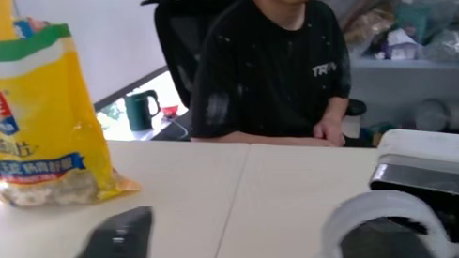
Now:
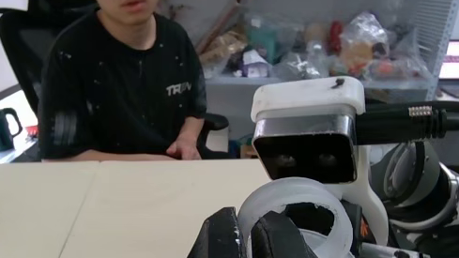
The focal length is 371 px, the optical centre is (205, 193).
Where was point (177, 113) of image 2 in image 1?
[321, 94]
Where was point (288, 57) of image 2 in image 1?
[443, 36]
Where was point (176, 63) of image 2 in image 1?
[323, 42]
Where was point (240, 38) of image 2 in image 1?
[386, 17]
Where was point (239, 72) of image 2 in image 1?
[382, 54]
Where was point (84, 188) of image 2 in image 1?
[237, 168]
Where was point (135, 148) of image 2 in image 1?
[275, 132]
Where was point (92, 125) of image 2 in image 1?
[236, 108]
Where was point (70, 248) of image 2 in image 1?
[233, 224]
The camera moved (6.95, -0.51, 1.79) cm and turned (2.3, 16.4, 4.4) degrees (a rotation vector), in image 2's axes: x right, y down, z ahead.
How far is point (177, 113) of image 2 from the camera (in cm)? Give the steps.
Match in image 1: (321, 94)
Lens distortion: small
Without the rotation = (321, 94) rotated by (-2.3, -16.4, -4.4) degrees = (204, 110)
Disparity in x = 204 - 177 = 27 px
Pixels from centre = 204 - 205 = -1 px
Depth = (focal length × move right - pixels from centre × move ahead) / disparity = (371 × 6.95 - (-1) × 1.79) / 27 = (2578.45 - (-1.79)) / 27 = 2580.24 / 27 = 95.6 cm
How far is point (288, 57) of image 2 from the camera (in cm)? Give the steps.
Match in image 1: (443, 36)
Lens distortion: too large to triangulate
Depth ≈ 148.1 cm
